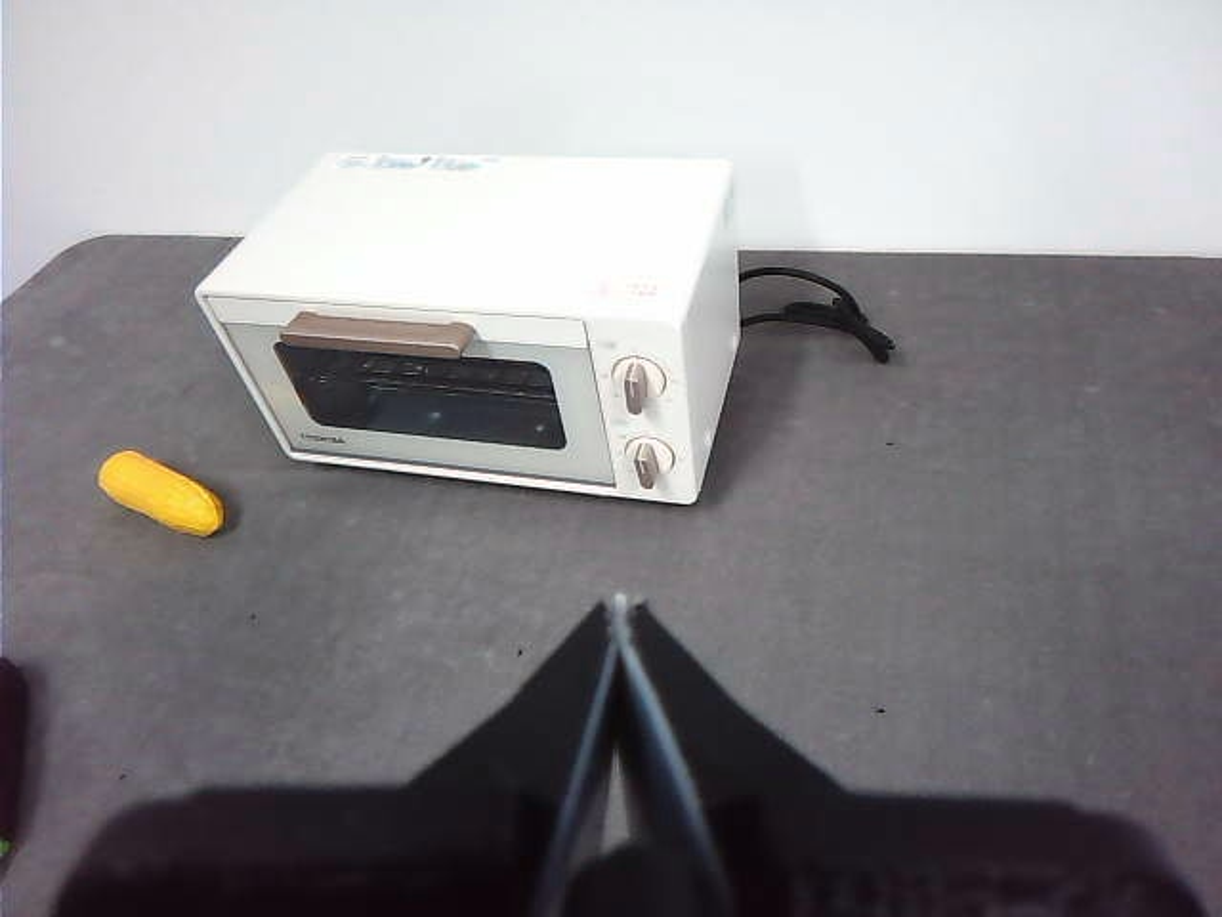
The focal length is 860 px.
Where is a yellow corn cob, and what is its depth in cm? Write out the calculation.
Position in the image: (138, 482)
Edge pixels: (150, 516), (173, 470)
Span in pixels = √((173 - 150)² + (516 - 470)²) = 51 px
True span ≈ 4.1 cm
Distance from the camera = focal length · true span / span in pixels = 860 · 4.1 / 51 = 69.1 cm
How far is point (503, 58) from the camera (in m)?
0.845
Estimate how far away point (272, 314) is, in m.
0.614
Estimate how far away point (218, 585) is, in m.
0.681
